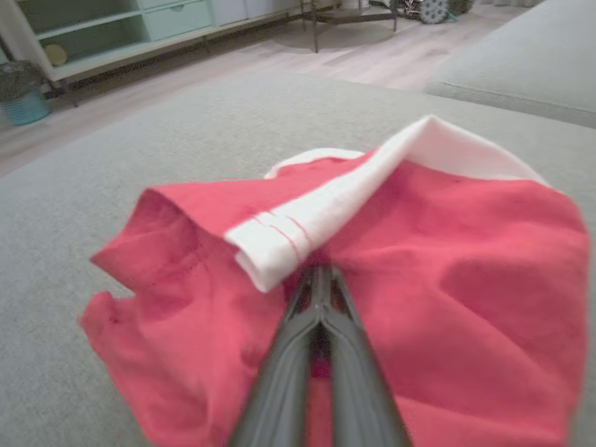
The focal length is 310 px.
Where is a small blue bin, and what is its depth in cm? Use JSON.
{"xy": [26, 109], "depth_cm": 140.8}
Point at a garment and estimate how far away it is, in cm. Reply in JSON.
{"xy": [448, 231], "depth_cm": 12.7}
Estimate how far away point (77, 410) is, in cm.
14.7
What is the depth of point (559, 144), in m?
0.243
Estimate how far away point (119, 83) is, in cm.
176.1
